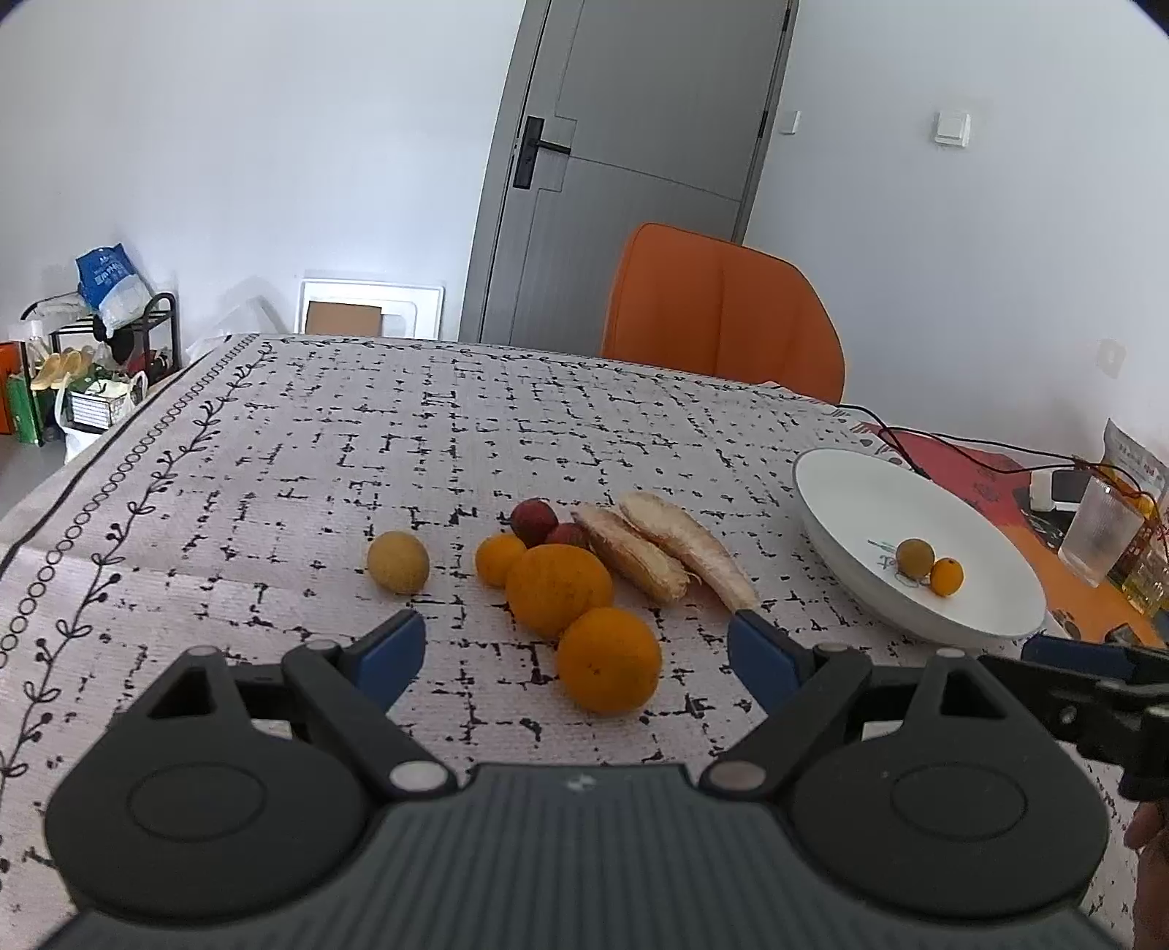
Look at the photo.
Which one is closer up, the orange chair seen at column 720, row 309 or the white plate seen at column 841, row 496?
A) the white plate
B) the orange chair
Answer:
A
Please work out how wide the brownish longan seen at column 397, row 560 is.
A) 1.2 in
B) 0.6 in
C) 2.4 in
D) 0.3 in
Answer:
A
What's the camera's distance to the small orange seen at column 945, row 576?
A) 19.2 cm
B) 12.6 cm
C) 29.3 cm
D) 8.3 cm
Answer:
C
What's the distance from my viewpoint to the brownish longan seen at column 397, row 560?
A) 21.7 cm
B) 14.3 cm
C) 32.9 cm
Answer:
A
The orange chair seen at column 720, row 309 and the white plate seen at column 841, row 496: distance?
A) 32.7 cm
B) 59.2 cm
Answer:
B
